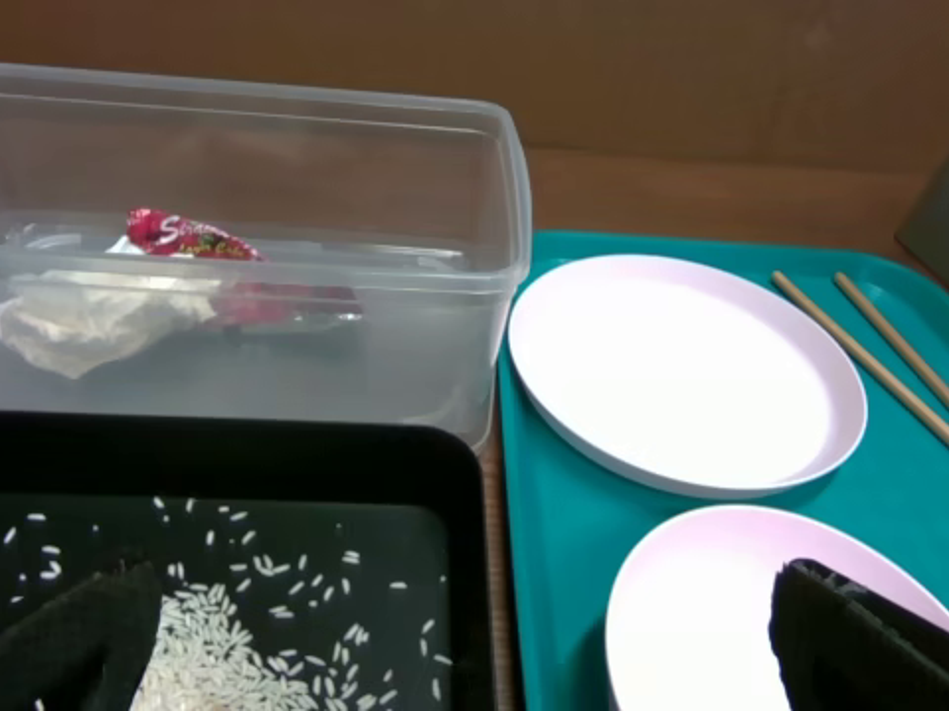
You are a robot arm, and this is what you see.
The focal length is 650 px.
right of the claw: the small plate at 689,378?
Yes.
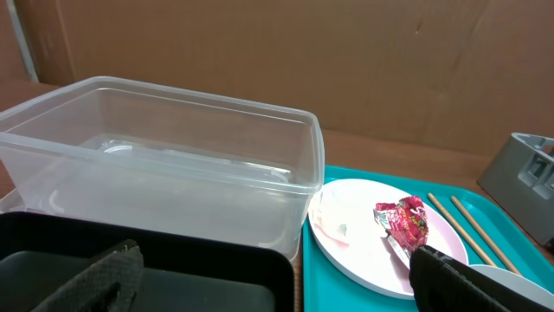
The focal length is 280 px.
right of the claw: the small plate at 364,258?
Yes.
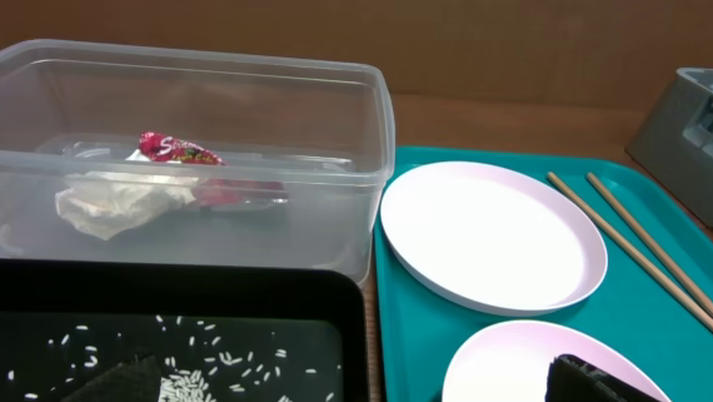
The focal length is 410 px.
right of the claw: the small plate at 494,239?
Yes.
